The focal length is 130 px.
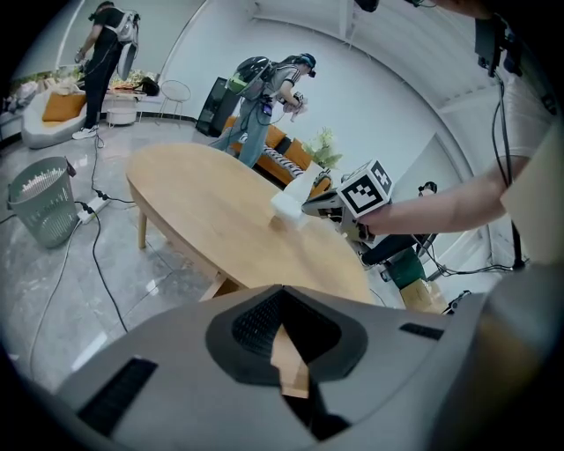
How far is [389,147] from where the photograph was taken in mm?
1642

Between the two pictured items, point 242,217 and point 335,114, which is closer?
point 242,217

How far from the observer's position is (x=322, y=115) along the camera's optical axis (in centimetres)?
174.2

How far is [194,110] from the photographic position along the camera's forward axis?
1.965 meters

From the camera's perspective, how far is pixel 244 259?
26.5 centimetres

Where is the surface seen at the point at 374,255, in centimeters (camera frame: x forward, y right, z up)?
(163.7, 133.1, -45.3)

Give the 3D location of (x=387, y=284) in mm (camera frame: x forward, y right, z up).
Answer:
(1767, 1775, -1021)

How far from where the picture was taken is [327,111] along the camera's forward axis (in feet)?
5.547

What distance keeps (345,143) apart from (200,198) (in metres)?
2.321

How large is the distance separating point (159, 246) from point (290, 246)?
655 mm

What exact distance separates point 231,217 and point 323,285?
0.307 meters

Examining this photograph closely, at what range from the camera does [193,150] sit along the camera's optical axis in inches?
17.88

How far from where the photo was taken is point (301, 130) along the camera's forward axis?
1.933 metres

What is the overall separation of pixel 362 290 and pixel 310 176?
474mm

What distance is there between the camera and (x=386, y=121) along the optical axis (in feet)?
4.857

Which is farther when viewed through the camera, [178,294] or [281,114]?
[281,114]

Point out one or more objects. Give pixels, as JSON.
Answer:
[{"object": "packet", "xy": [291, 198]}]

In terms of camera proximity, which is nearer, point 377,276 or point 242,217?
point 242,217
